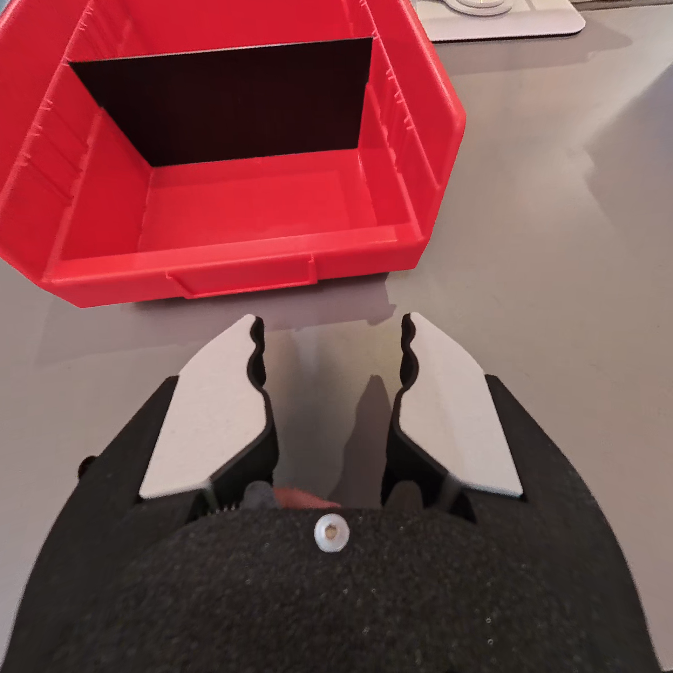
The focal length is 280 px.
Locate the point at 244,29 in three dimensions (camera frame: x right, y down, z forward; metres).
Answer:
(-0.086, -0.289, 0.266)

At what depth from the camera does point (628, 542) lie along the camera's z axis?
0.14 meters

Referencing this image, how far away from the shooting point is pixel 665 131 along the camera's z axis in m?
0.26

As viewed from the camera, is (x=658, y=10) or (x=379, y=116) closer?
(x=379, y=116)

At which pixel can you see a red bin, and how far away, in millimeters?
[236, 269], 153 millimeters

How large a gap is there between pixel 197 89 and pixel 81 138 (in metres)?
0.08

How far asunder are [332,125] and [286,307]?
0.16m

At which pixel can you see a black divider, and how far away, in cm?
[225,105], 20.9 cm

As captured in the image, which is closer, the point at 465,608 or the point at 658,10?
the point at 465,608

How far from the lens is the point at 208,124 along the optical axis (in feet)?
0.72

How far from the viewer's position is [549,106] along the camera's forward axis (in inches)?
11.01

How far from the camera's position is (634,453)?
0.16m

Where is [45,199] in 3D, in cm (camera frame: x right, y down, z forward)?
(-15.5, -7.3, 15.0)

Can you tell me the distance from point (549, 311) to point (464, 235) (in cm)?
8.1

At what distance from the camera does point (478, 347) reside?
183 mm

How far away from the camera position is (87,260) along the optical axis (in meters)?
0.15

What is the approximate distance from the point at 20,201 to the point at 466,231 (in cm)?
26.9

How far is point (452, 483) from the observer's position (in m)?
0.06

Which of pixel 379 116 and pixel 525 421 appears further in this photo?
pixel 379 116
